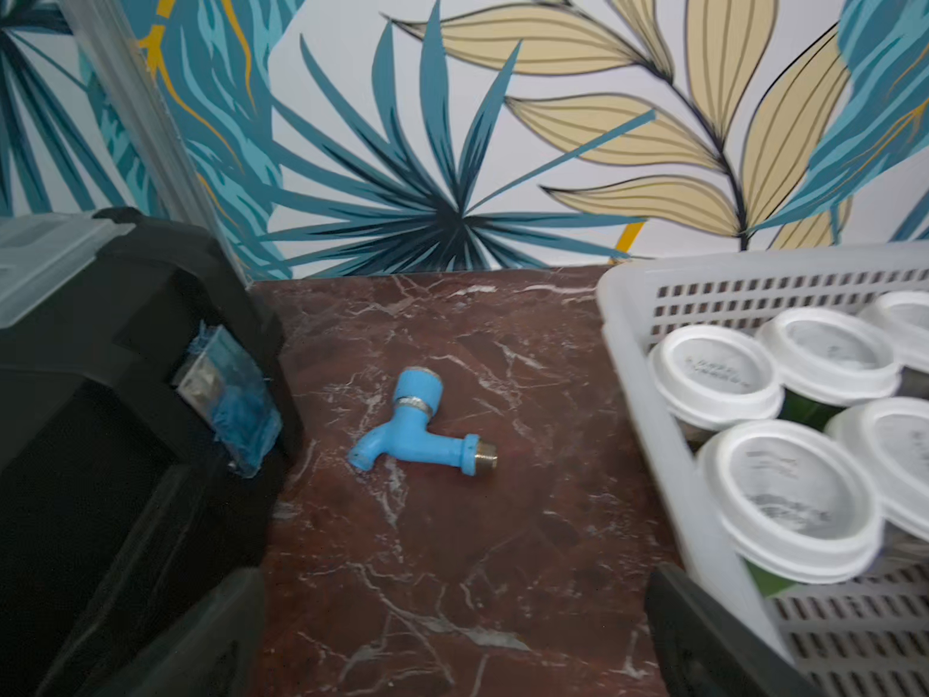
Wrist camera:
sideways and up-down gripper shift to the large black toolbox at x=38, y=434 = Left by 13.6 centimetres, up by 0.8 centimetres.
the large black toolbox camera range = 13.0 centimetres.
tool tip to the small blue fitting = 20.7 centimetres.
